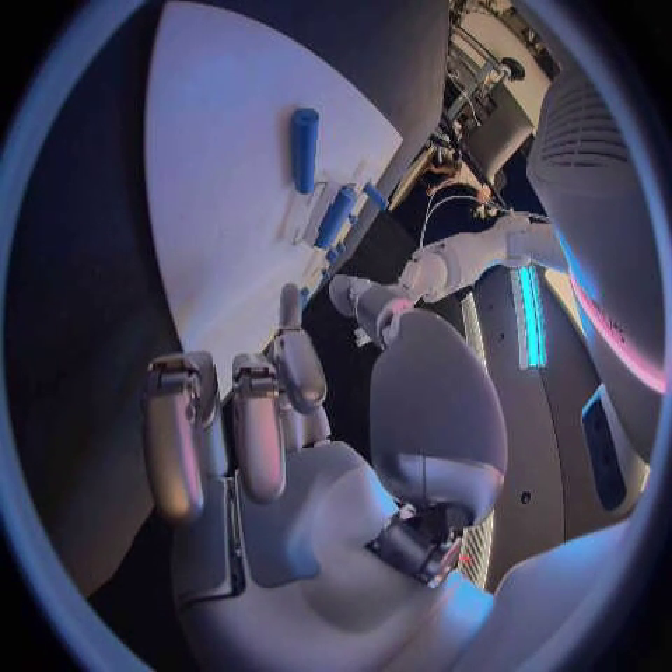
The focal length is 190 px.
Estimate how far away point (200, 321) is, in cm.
12.4
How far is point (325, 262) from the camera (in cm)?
38.9
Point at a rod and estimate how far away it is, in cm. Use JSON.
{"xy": [304, 147], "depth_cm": 8.6}
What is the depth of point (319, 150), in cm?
11.5
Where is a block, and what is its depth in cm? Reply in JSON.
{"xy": [336, 216], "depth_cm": 17.0}
